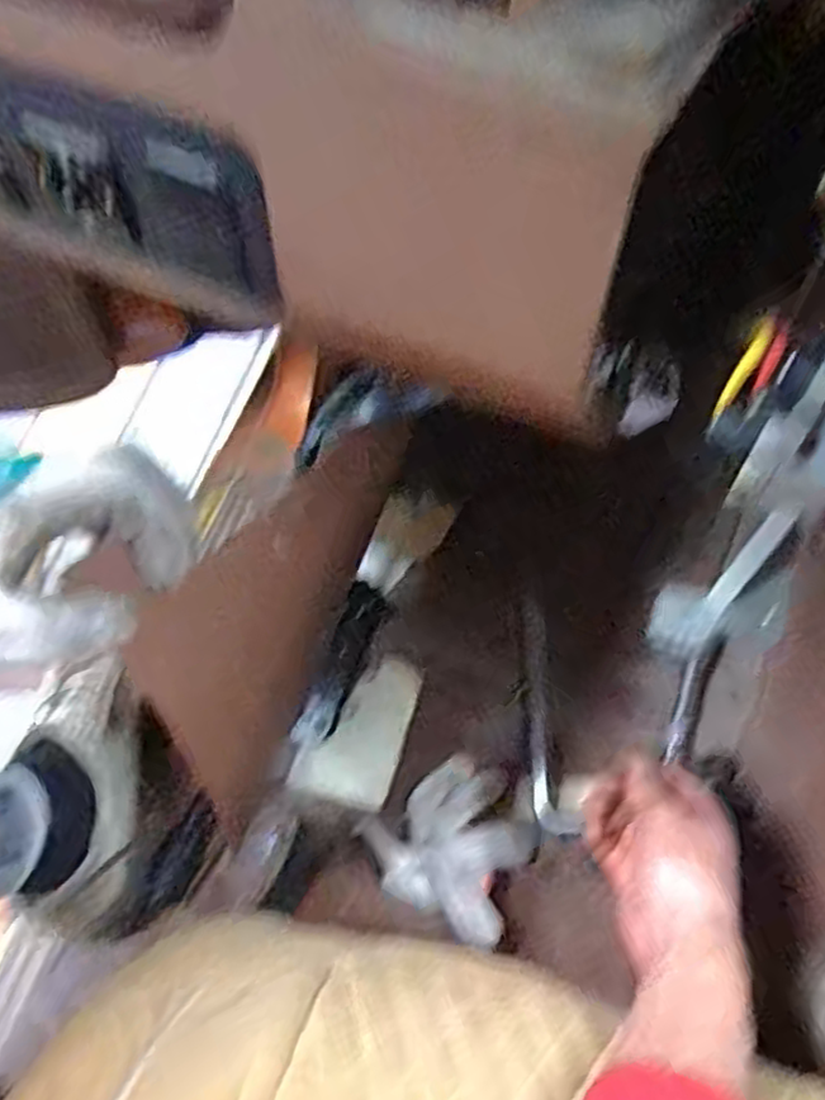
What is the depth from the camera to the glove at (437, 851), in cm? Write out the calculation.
Opposite edges: (407, 798), (503, 935)
True size parallel to the image plane ≈ 12.9 cm
Size in pixels = √((503 - 407)² + (935 - 798)²) = 167 px
Focal length ≈ 810 px
Depth = focal length × true size / size in pixels = 810 × 12.9 / 167 = 62.6 cm
